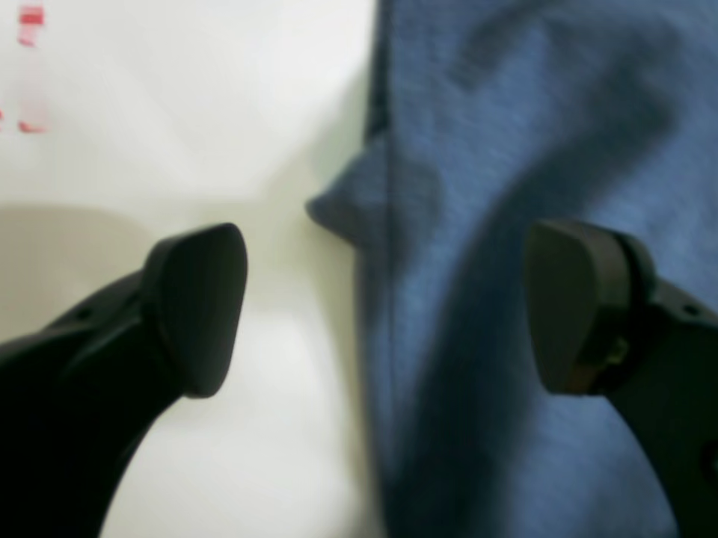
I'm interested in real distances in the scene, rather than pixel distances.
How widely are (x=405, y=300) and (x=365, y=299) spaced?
16 millimetres

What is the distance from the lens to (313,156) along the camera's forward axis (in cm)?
17.3

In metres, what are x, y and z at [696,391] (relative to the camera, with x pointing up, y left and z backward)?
(-0.019, -0.052, -0.058)

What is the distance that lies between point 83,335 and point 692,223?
0.214 metres

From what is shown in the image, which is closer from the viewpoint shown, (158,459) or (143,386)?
(143,386)

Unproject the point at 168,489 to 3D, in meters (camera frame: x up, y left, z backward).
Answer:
(-0.091, 0.078, -0.173)

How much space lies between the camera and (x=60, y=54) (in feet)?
0.583

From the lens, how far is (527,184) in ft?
0.544

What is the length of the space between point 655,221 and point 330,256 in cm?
14.0

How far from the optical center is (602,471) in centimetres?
16.5

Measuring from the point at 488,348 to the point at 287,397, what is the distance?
3.40 inches

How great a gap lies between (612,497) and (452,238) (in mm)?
134

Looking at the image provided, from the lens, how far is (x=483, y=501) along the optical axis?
0.541 feet

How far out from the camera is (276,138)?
17.4cm

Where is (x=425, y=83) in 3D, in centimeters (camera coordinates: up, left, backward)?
(7.6, -2.7, -16.5)

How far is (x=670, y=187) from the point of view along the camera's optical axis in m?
0.163

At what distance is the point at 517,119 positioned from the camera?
0.166 metres

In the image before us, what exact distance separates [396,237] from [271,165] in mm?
62

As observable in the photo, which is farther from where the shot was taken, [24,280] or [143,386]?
[24,280]

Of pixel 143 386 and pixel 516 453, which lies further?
pixel 516 453

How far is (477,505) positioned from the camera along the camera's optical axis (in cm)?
16.5
